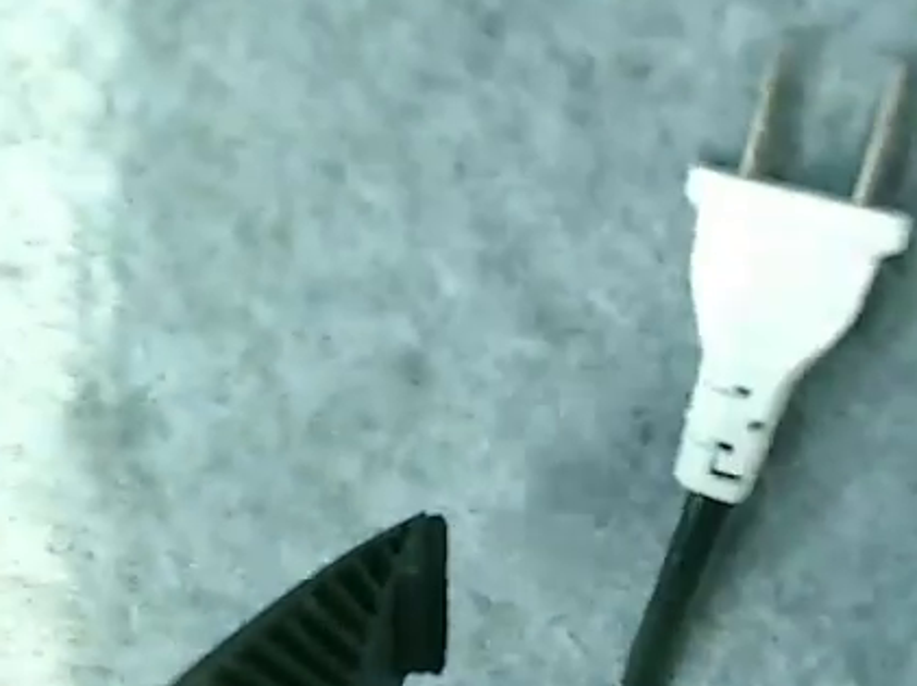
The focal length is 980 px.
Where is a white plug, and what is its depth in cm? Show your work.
Position in the image: (787, 260)
Edges: (692, 278), (870, 285)
Apparent size = √((870 - 692)² + (285 - 278)²) = 178 px
Physical size ≈ 2.0 cm
Depth = focal length · physical size / apparent size = 980 · 2.0 / 178 = 11.0 cm
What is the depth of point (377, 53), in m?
0.119
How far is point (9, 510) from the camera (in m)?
0.156
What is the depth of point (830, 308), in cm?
11.5
